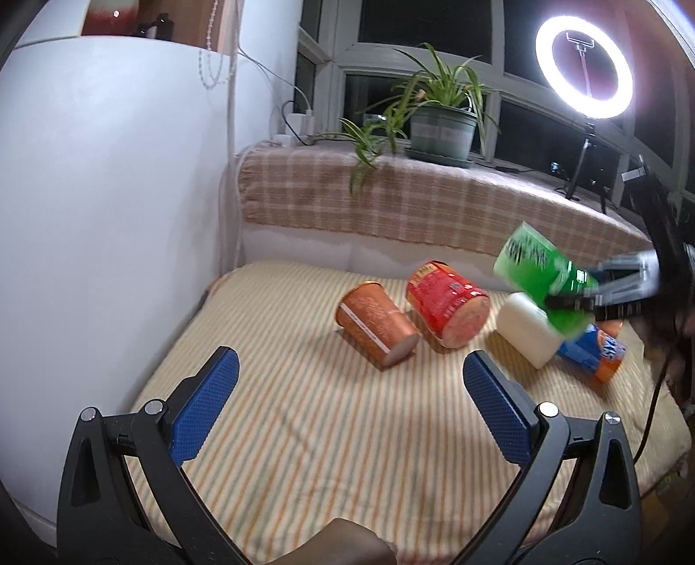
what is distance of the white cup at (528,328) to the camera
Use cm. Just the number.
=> 29.1
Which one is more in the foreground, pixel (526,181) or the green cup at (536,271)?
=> green cup at (536,271)
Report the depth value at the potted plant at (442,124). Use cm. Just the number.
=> 42.8
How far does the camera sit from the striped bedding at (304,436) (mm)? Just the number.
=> 223
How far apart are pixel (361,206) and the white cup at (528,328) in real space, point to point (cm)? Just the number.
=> 32.2
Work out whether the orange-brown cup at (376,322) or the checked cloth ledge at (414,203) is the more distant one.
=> checked cloth ledge
